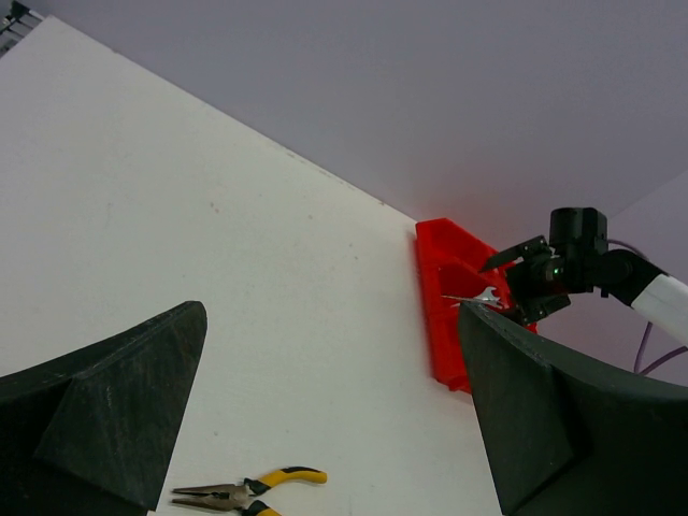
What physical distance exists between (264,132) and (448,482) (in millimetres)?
654

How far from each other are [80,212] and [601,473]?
0.54 m

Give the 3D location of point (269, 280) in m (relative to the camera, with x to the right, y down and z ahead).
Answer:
(-0.110, 0.023, 0.593)

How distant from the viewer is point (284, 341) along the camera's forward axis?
55.1 cm

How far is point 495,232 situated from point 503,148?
0.25m

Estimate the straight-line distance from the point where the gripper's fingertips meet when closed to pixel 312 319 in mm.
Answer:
460

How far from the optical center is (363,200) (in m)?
0.88

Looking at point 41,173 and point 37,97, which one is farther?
point 37,97

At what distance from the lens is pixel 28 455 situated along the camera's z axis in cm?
6.8

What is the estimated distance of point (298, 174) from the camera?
0.78 metres

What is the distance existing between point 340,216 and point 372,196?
147 millimetres

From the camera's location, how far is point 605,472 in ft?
0.22

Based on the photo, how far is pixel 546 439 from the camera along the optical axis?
8.4 centimetres

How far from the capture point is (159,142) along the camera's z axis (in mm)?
608

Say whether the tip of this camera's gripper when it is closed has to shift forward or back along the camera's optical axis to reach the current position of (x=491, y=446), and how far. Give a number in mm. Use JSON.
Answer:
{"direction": "back", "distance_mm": 33}

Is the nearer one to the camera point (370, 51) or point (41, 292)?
point (41, 292)

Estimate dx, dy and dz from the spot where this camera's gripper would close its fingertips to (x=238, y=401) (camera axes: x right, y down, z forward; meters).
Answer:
(-0.115, 0.137, 0.315)

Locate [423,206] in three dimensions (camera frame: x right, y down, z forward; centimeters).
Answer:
(16.9, -12.7, 93.8)

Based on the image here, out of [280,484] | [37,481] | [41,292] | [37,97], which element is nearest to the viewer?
[37,481]

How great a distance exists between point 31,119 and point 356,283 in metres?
0.49

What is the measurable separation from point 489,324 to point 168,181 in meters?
0.56

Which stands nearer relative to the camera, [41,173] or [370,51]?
[41,173]

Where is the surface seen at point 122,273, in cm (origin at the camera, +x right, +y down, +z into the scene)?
(-25.0, 1.1, 46.3)

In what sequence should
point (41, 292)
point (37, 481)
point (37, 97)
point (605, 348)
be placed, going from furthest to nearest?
point (605, 348)
point (37, 97)
point (41, 292)
point (37, 481)

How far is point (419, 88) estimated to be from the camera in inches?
28.43

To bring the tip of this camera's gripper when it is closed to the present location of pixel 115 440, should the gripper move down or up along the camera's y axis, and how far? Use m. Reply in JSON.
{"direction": "down", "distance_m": 0.023}

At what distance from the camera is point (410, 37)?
65.5cm
